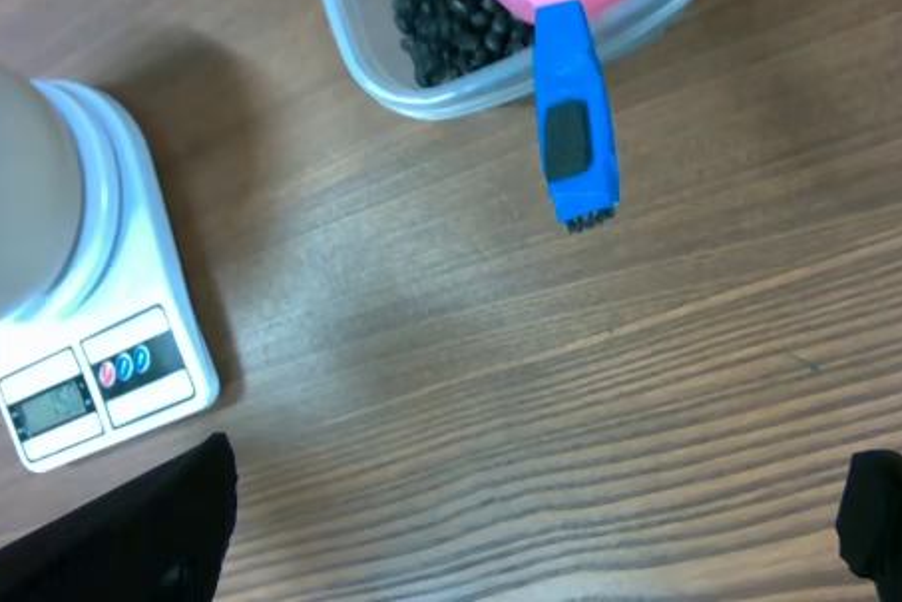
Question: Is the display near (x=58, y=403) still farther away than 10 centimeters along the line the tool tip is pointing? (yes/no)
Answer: Yes

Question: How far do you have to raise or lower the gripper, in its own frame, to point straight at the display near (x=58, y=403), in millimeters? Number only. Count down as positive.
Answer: +172

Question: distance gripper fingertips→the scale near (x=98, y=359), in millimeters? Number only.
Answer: 374

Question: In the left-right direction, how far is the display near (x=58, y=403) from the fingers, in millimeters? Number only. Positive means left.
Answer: +290

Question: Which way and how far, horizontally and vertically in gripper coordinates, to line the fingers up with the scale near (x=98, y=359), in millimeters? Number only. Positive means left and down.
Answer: (+259, +142)

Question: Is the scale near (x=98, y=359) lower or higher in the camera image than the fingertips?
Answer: Higher

